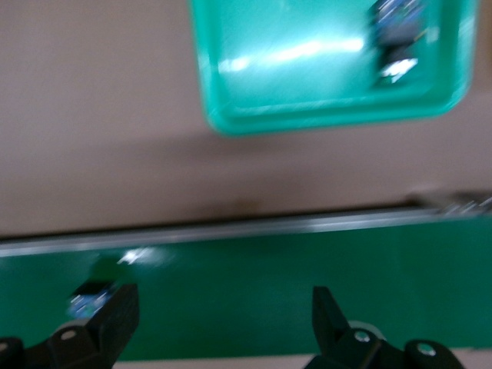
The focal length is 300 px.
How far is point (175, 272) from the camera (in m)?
0.303
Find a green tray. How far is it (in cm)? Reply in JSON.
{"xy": [286, 64], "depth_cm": 30.6}
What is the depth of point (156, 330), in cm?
32.3
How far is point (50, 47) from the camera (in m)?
0.317
